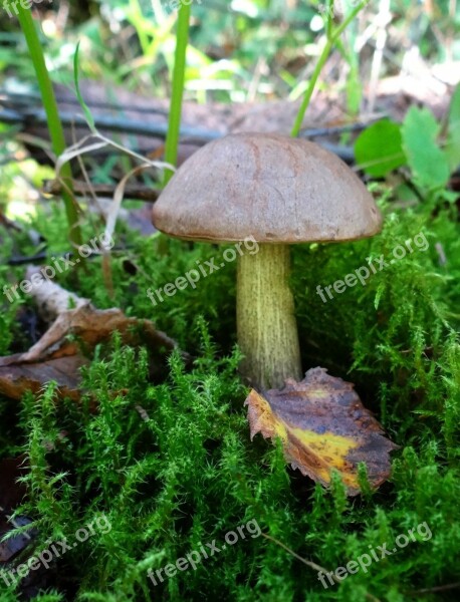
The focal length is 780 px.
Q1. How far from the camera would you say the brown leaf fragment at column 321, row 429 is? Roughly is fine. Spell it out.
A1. twenty-three centimetres

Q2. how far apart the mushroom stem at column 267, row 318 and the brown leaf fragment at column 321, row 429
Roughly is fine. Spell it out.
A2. five centimetres

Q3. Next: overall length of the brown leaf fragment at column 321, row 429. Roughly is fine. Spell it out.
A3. five centimetres

